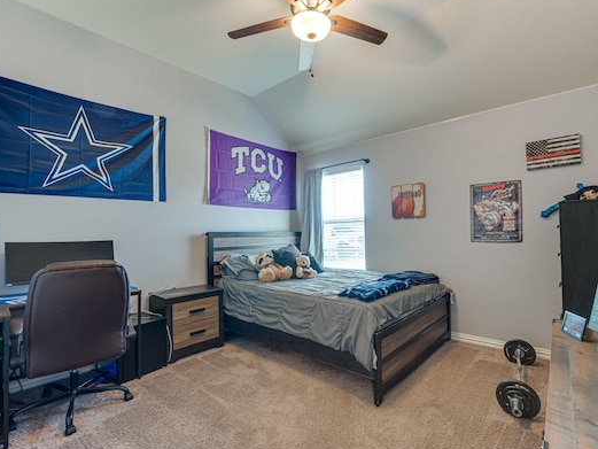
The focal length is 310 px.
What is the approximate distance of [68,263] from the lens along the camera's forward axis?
185 centimetres

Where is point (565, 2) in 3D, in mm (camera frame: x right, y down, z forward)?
(1913, -1586, 2193)

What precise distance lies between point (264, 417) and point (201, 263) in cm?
205

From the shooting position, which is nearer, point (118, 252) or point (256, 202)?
point (118, 252)

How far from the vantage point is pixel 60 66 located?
2.71m

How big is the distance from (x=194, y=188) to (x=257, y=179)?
3.18 feet

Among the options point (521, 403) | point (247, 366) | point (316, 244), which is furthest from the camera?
point (316, 244)

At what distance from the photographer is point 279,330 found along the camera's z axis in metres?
2.80

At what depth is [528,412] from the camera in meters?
1.83

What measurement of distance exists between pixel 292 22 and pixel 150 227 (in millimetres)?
2359

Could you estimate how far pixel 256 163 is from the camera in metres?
4.30

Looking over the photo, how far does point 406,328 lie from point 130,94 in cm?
339

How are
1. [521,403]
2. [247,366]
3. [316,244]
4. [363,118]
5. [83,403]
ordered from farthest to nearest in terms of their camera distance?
1. [316,244]
2. [363,118]
3. [247,366]
4. [83,403]
5. [521,403]

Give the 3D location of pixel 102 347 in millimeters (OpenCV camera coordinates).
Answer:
(-1280, 806, 2024)

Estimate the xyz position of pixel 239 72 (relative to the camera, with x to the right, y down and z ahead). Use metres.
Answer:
(-0.68, -1.74, 3.57)

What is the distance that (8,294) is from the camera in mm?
2383

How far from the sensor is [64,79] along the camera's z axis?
107 inches

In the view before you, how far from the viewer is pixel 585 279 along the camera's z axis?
6.74 ft

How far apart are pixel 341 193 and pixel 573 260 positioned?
2.75 m

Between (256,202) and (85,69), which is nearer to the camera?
(85,69)

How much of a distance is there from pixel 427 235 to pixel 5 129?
404 cm

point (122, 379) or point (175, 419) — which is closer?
point (175, 419)

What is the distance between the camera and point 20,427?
1.95 metres
